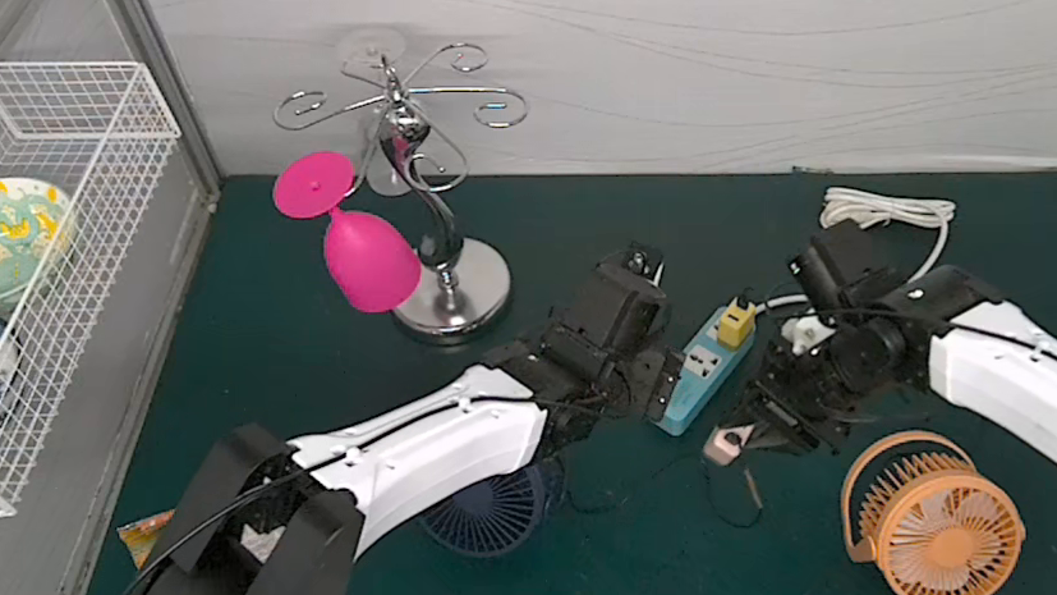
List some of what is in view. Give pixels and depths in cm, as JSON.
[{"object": "orange desk fan", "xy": [942, 532], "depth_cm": 82.3}, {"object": "magenta plastic wine glass", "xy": [371, 264], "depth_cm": 92.7}, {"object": "chrome glass holder stand", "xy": [463, 285], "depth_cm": 111.9}]
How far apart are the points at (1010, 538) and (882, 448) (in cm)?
13.2
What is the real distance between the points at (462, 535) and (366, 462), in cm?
37.3
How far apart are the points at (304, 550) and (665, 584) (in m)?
0.511
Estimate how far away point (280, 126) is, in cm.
89.5
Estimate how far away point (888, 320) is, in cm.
63.1
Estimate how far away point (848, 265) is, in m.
0.702
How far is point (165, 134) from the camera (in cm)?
80.8
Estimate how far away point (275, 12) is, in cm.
107.1
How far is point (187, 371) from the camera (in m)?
1.110
